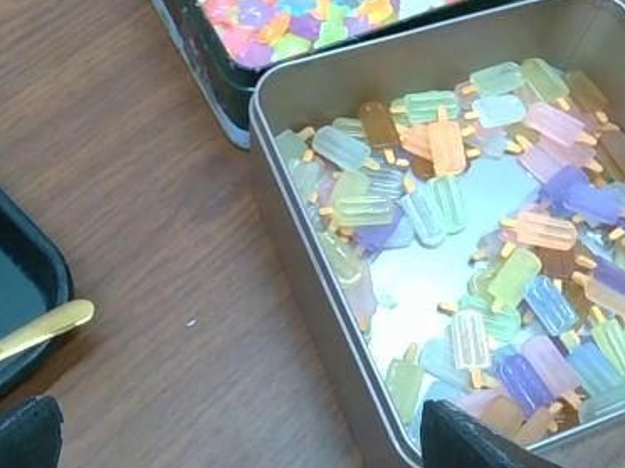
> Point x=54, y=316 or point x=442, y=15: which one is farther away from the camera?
point x=442, y=15
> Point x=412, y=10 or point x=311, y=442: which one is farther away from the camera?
point x=412, y=10
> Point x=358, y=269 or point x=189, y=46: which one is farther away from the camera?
point x=189, y=46
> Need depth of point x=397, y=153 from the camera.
12.8 inches
